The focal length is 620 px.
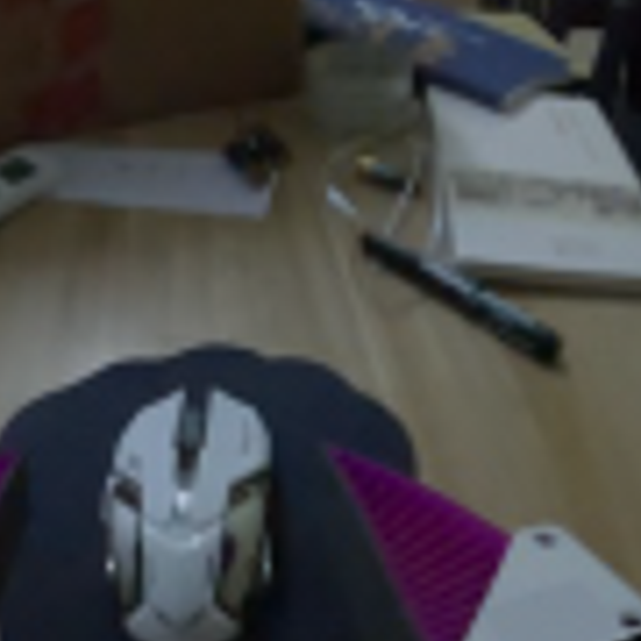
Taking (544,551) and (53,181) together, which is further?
(53,181)

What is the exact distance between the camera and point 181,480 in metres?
0.24

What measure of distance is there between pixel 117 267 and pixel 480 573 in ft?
1.09

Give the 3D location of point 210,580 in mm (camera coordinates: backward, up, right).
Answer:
(-211, -96, -34)

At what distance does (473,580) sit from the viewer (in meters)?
0.10

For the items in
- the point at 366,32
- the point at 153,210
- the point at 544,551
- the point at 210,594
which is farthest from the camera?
the point at 366,32

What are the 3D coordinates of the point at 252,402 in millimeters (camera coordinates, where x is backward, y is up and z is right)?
(-317, -42, -33)

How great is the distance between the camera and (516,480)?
11.50 inches

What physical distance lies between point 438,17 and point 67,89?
43.3 cm

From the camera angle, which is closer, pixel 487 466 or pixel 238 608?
pixel 238 608

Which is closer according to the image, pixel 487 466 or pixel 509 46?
pixel 487 466

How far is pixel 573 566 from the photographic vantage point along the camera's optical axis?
3.94 inches

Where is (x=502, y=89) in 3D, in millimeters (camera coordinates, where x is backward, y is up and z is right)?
(-509, 193, 170)

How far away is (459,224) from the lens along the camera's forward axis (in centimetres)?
39.5

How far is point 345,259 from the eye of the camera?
398mm

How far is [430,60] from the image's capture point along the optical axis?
1.777 ft

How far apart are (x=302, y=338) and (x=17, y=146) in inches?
12.85

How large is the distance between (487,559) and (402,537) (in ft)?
0.07

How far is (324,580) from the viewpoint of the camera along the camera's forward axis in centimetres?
25.5

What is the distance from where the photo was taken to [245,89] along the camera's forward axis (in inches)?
20.64

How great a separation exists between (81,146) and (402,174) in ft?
0.88

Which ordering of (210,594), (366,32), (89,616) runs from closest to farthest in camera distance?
(210,594) < (89,616) < (366,32)

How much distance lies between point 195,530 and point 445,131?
1.220 ft
